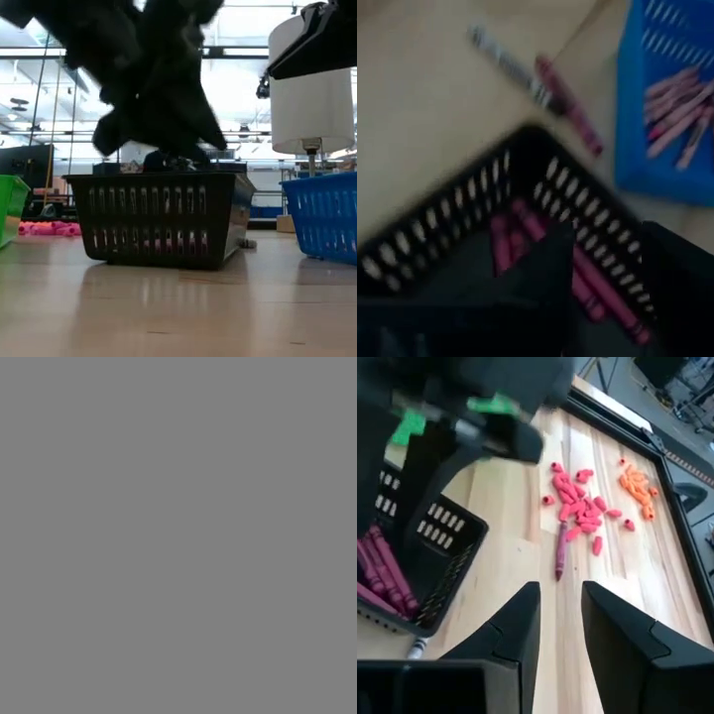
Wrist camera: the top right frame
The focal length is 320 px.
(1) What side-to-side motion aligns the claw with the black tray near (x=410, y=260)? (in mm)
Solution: left by 85 millimetres
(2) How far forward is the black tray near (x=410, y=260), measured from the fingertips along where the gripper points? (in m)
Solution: 0.023 metres
